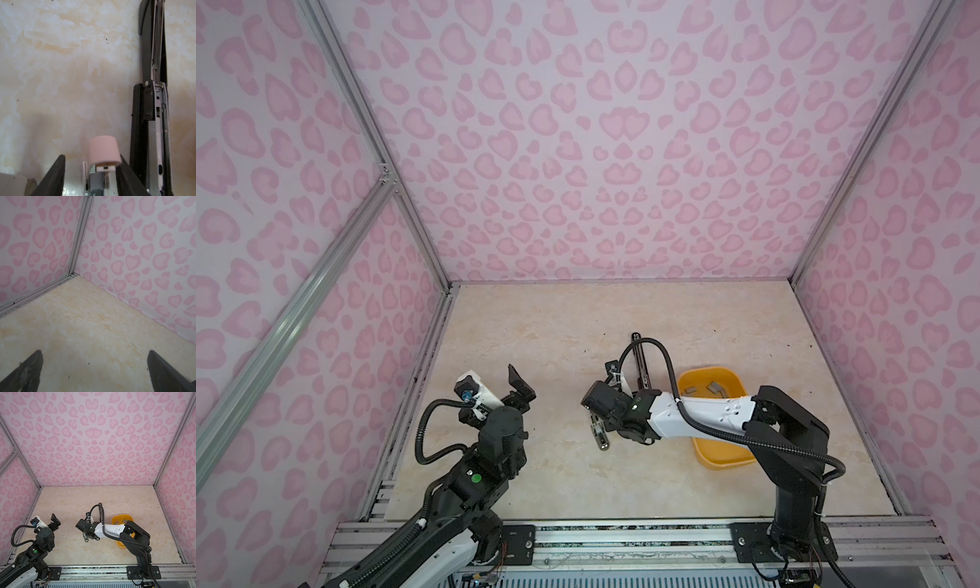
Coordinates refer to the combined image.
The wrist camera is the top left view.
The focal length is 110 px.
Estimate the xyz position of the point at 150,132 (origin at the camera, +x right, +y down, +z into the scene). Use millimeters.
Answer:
(58, 36, 127)

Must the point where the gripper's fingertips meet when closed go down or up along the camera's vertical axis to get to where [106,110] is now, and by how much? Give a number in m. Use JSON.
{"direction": "up", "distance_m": 0.035}

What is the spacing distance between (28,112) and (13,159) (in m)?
0.050

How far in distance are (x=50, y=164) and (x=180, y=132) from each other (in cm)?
17.5

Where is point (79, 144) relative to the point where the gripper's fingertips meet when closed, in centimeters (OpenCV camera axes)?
(-1.5, 0.2, 3.9)

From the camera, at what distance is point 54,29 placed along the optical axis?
15.3 centimetres

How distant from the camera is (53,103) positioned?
136mm

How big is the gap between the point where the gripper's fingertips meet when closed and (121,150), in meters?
0.061

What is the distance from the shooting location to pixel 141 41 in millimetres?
165

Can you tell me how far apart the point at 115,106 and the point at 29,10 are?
17.8 centimetres

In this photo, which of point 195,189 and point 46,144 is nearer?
point 46,144

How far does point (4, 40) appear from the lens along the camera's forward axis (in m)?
0.137

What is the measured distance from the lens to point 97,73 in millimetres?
153

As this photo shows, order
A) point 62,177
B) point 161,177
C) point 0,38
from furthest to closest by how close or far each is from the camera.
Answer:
point 0,38
point 161,177
point 62,177

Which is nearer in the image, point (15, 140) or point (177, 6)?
point (15, 140)

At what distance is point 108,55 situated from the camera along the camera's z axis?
0.162 meters

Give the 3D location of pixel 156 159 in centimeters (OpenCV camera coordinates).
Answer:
(6.0, 5.9, 11.9)

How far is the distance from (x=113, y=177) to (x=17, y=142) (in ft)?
0.396

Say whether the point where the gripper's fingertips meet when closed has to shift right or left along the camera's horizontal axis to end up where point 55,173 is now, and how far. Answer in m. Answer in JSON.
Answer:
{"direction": "left", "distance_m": 0.019}

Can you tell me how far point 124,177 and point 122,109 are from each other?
88mm

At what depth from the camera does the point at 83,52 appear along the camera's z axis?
15.5cm

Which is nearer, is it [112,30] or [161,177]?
[161,177]

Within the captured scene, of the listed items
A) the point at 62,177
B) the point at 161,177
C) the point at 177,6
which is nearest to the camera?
the point at 62,177

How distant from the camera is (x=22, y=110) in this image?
127 mm

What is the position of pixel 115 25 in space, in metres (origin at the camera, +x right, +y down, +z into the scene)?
(0.027, -0.105, 0.173)

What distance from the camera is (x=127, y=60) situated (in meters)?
0.166

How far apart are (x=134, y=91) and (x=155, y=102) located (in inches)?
1.31
